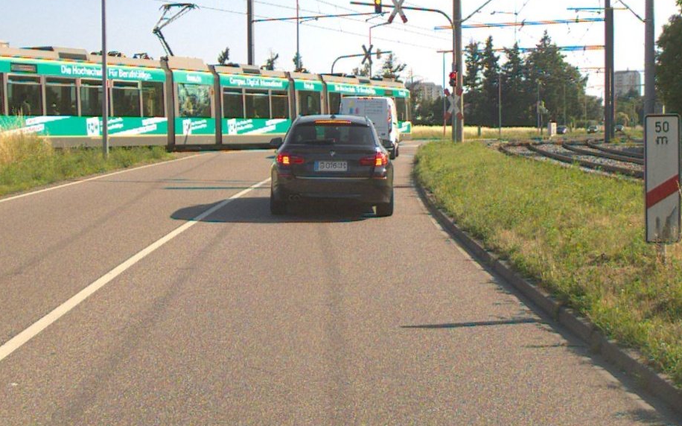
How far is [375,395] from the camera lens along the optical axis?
6738 millimetres

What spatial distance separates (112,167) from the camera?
29522mm

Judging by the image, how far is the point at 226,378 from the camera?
7052mm

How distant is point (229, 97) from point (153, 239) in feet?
113

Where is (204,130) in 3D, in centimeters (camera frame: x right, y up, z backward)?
(-535, 305, -4678)

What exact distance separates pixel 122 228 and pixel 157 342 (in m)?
7.91

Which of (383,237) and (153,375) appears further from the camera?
(383,237)

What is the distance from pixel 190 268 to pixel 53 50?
29.7 metres

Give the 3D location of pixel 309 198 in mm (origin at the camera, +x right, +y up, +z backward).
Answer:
(-466, 205, -17746)

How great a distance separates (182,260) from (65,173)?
14076 millimetres

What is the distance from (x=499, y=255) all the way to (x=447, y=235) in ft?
9.73

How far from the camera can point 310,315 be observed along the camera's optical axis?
9.35 meters

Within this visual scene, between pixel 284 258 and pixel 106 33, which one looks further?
pixel 106 33

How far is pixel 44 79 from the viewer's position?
4139 centimetres

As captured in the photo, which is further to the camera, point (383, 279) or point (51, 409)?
point (383, 279)

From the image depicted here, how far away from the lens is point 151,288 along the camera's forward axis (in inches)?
415

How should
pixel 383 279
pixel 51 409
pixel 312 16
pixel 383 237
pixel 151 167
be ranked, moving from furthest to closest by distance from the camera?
pixel 312 16, pixel 151 167, pixel 383 237, pixel 383 279, pixel 51 409

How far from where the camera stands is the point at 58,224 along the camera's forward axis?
1597 cm

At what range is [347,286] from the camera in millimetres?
10846

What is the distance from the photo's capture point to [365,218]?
1749 cm

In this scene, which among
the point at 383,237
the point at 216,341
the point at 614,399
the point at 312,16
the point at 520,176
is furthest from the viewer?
the point at 312,16

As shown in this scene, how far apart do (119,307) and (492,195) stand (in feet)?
31.1

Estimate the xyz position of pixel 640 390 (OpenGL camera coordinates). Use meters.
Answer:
(1.66, -0.93, -6.79)
